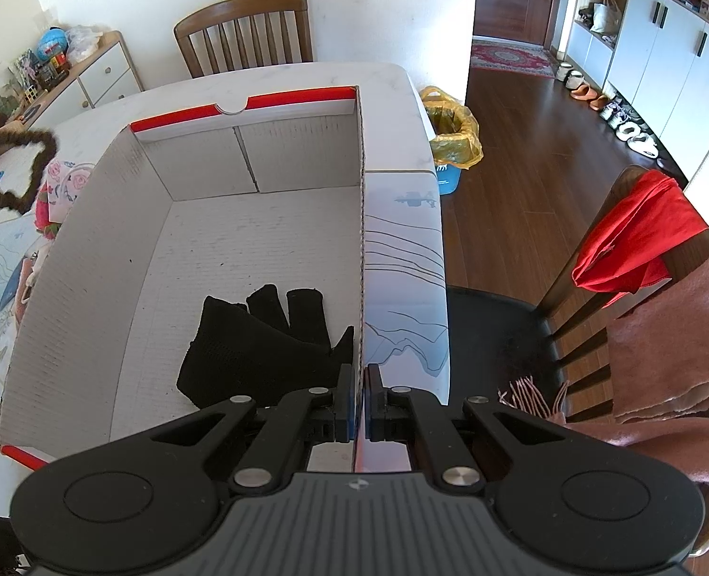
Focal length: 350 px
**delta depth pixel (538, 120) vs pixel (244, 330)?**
132.2 centimetres

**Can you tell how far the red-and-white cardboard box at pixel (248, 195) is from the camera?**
31.7 centimetres

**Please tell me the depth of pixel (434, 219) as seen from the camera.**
29.0 centimetres

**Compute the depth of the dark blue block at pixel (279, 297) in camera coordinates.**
I can't see the dark blue block here.

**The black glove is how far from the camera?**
21.6 centimetres

